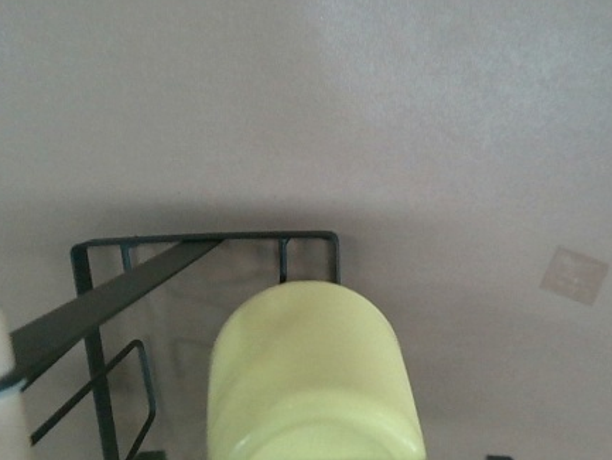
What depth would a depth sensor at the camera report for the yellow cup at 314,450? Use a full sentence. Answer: The estimated depth of the yellow cup at 314,450 from the camera is 135 mm.
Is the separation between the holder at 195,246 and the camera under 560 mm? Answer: yes
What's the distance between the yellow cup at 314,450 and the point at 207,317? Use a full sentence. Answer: A straight line from the yellow cup at 314,450 to the point at 207,317 would be 164 mm long.
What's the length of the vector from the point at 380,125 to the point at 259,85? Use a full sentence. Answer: In the real scene, the point at 380,125 and the point at 259,85 are separated by 61 mm, point to point.
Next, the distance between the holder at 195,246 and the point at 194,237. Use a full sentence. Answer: The distance of the holder at 195,246 from the point at 194,237 is about 10 mm.
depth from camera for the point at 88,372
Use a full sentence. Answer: In this image, the depth of the point at 88,372 is roughly 303 mm.
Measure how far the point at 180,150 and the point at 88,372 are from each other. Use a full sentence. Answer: The segment joining the point at 180,150 and the point at 88,372 has a length of 131 mm.
